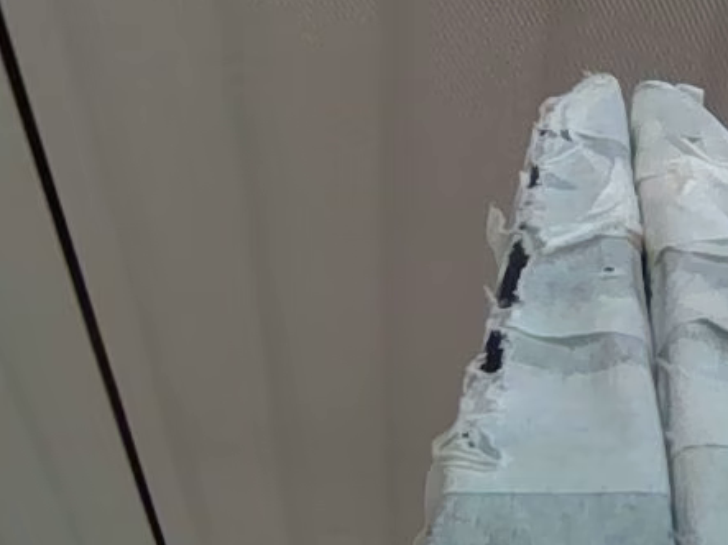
pixel (127, 440) depth value = 489 millimetres.
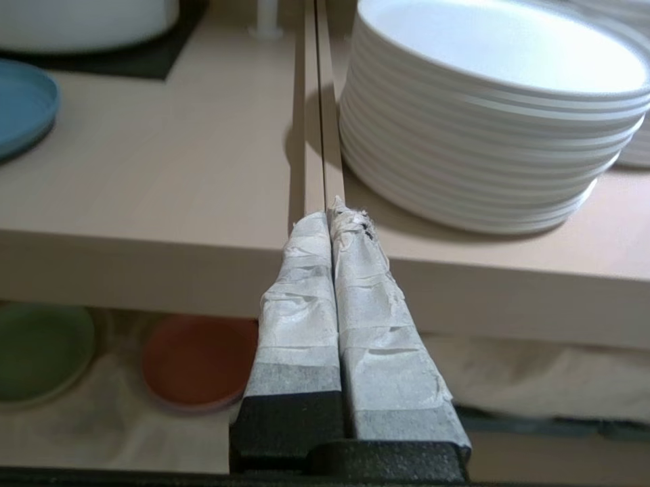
pixel (227, 86) depth value = 477 millimetres.
